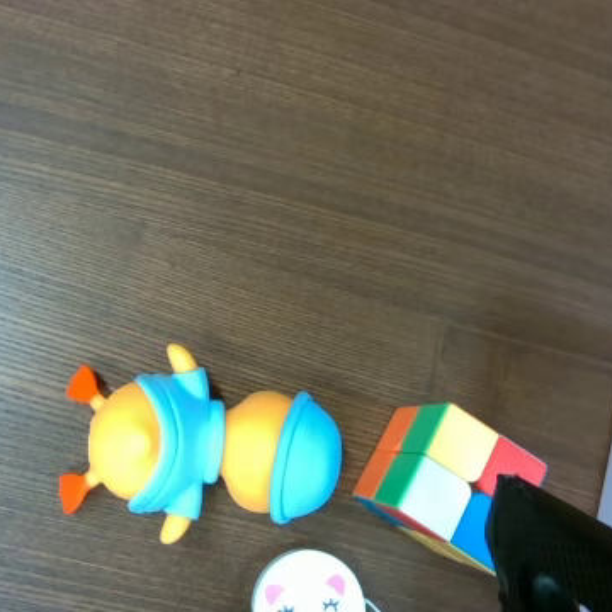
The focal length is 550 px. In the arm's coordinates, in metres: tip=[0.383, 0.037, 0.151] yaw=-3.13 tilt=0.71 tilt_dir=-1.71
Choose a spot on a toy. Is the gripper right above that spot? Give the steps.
Toy: pixel (167, 441)
Where the gripper would land: (181, 471)
Offset right in the image ≈ -0.006 m
Offset up in the image ≈ 0.011 m
Image right, in the arm's axes = (cos(yaw), sin(yaw)) = (cos(-3.13), sin(-3.13)) = (-1.000, -0.012)
Image up, in the arm's axes = (-sin(yaw), cos(yaw)) = (0.012, -1.000)
Move = offset right × image right + offset up × image up = -0.006 × (-1.000, -0.012) + 0.011 × (0.012, -1.000) = (0.006, -0.011) m
Goal = tip + move = (0.383, 0.037) + (0.006, -0.011) = (0.389, 0.026) m
Length of the move = √(0.006² + (-0.011)²) = 0.013 m
Lined up (within 0.02 m)? 0.013 < 0.02, so yes
